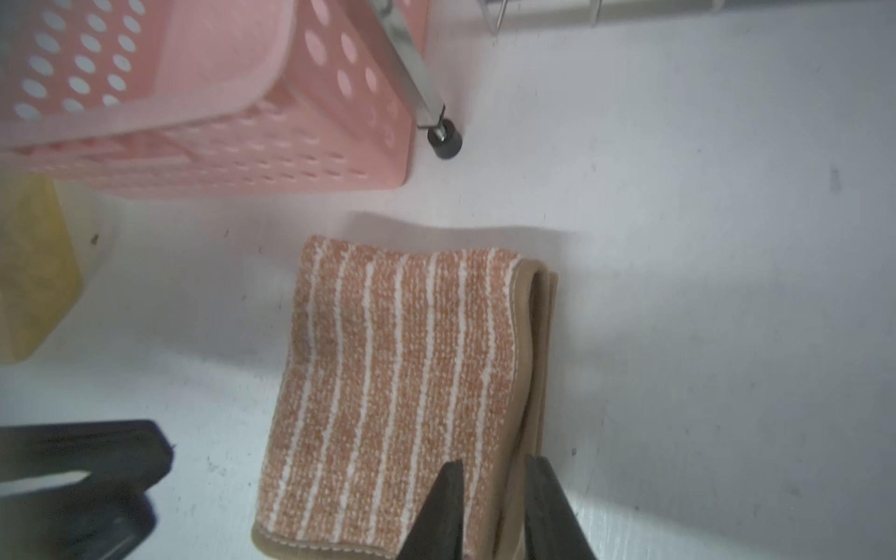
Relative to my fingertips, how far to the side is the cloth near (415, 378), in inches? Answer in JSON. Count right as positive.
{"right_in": -0.8}
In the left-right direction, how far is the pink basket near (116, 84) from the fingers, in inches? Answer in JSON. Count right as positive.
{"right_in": -9.9}
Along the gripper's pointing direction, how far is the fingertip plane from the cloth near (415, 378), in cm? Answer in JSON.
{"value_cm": 4.9}
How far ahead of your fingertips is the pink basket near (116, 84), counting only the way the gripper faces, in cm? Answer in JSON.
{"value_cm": 20.2}
